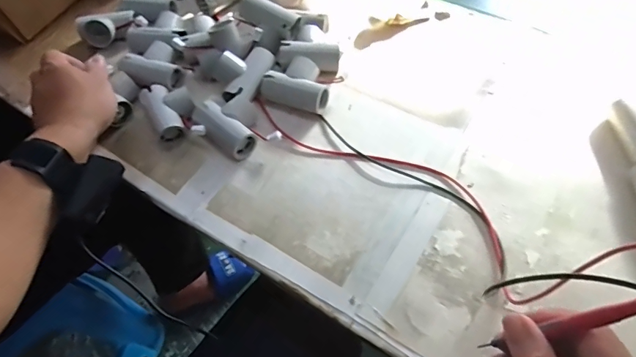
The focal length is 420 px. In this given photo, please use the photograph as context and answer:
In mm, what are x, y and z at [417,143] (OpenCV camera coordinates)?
(109, -38, 463)

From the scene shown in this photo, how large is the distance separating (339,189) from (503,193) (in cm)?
16.4

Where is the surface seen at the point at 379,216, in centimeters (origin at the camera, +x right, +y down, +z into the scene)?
(6.1, 3.8, 41.6)

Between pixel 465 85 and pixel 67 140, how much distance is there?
0.44 m

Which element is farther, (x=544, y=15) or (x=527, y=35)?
(x=544, y=15)

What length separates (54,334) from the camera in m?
1.06

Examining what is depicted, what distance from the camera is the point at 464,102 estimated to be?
490 millimetres

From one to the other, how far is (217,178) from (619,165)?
40.9 cm

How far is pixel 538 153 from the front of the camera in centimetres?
44.2

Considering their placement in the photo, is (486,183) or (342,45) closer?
(486,183)

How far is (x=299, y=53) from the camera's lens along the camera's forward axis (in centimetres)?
50.8

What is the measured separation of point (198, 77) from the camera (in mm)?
548

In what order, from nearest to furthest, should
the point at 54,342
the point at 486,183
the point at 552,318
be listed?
the point at 552,318 < the point at 486,183 < the point at 54,342

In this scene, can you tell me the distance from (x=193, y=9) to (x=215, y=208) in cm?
34.3

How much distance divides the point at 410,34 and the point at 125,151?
391 mm

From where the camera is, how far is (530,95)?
490 millimetres

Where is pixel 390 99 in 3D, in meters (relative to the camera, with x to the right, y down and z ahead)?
(0.086, -0.094, 0.501)

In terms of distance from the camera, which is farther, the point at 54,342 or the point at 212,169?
the point at 54,342

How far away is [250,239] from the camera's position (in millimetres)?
418

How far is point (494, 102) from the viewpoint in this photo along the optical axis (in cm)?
48.5

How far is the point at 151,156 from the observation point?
47.7cm

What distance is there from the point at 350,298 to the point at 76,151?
11.94 inches

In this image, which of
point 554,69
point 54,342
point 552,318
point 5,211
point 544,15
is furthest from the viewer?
point 54,342
